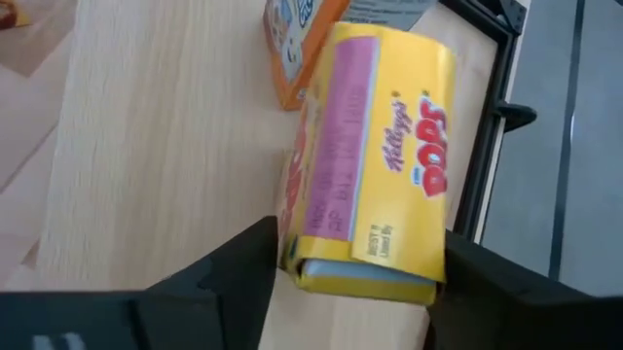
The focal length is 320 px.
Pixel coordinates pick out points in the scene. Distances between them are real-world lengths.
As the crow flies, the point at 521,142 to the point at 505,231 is 53.1 centimetres.
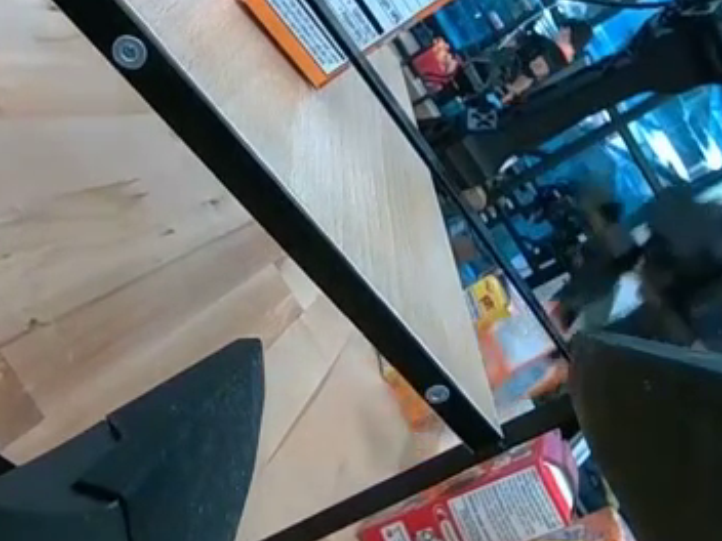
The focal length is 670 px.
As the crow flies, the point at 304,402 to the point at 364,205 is 24.3 centimetres.
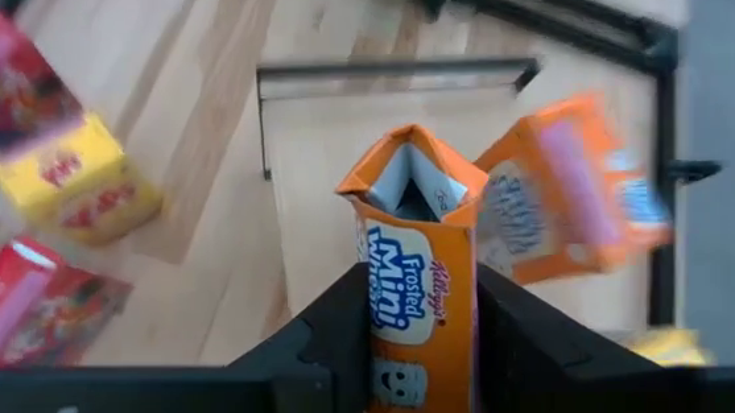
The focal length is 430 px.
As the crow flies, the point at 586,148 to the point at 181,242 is 34.7 centimetres.
